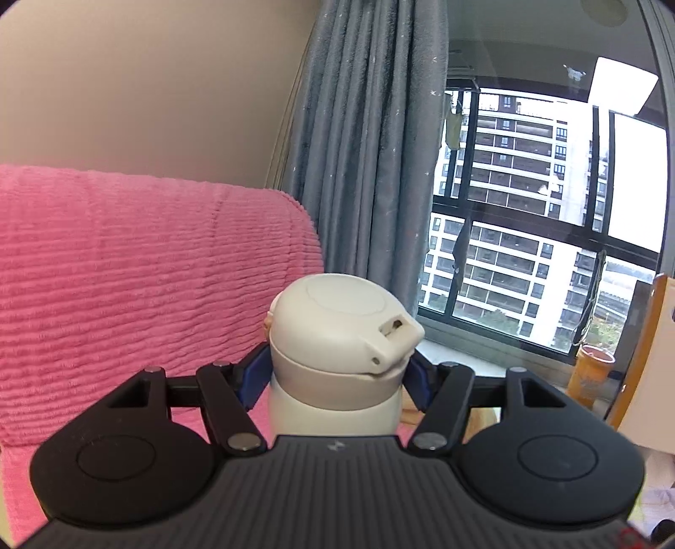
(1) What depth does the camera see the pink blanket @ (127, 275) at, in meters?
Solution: 0.435
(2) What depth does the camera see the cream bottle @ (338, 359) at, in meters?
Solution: 0.109
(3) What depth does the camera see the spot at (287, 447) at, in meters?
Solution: 0.062
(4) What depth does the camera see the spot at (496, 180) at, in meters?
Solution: 2.088
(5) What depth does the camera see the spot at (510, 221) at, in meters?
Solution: 2.073
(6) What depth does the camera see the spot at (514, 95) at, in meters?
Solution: 1.849
